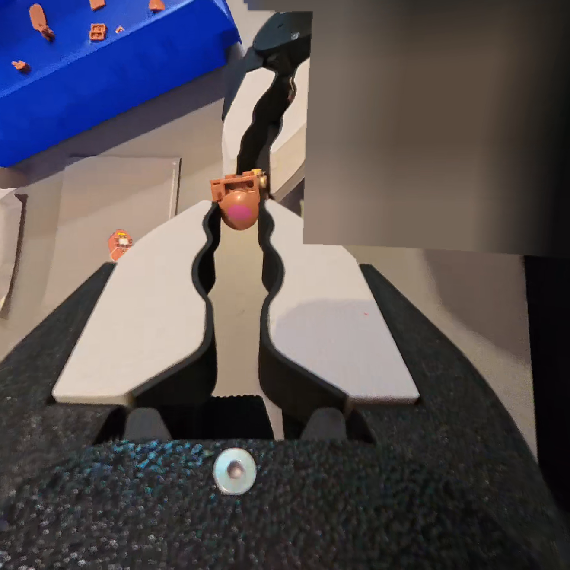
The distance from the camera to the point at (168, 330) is 74 mm.
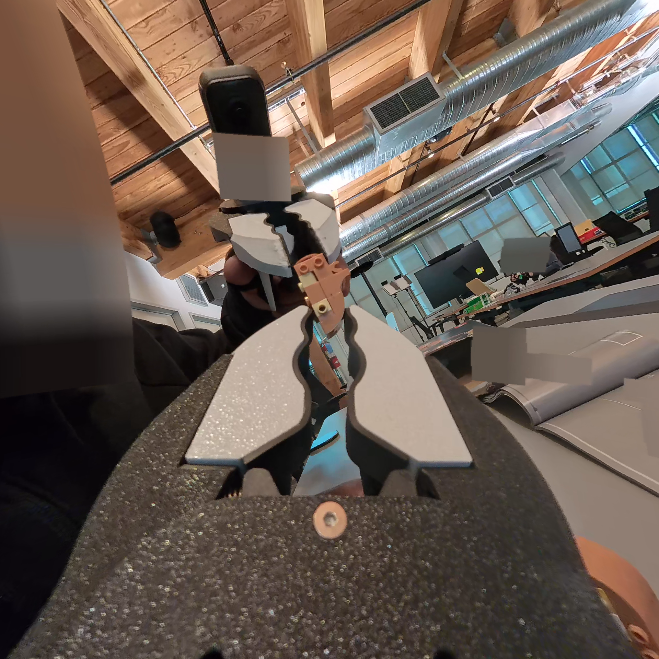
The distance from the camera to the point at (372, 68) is 2874 mm.
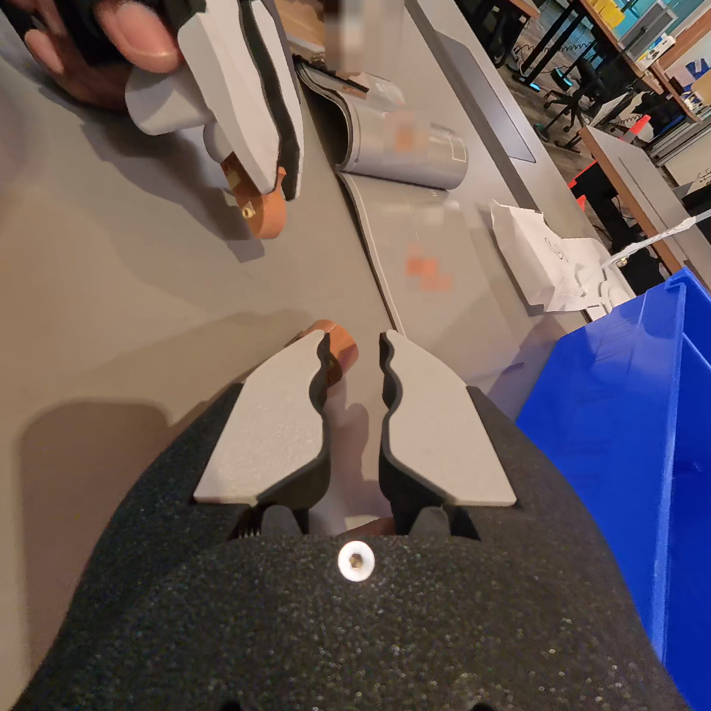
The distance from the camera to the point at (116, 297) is 143 mm.
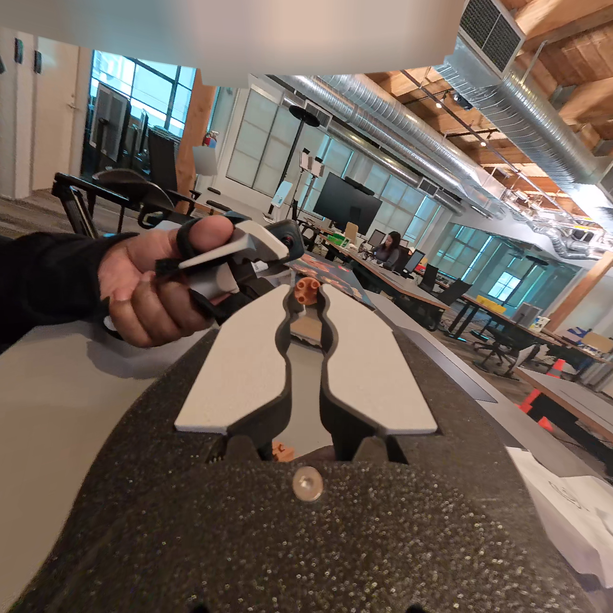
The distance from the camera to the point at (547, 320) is 3659 mm.
